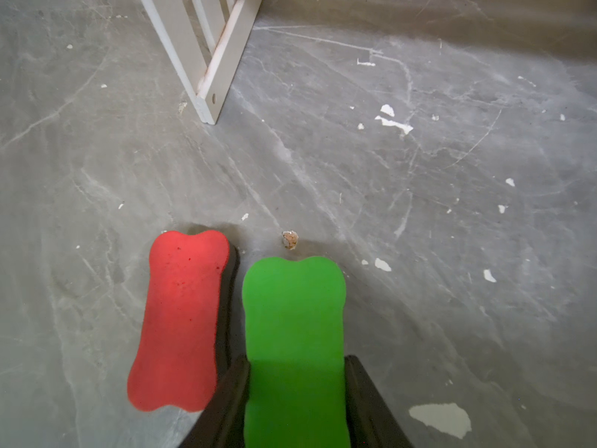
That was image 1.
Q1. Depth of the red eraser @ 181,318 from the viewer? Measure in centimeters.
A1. The camera is 10.7cm from the red eraser @ 181,318.

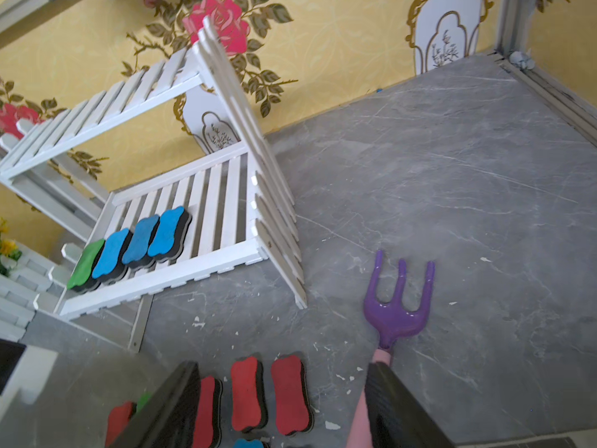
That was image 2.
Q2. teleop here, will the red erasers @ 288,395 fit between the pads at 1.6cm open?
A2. No

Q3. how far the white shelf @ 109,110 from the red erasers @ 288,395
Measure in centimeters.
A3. Roughly 34.9cm in a straight line.

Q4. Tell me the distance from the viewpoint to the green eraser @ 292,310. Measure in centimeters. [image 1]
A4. The camera is 9.0cm from the green eraser @ 292,310.

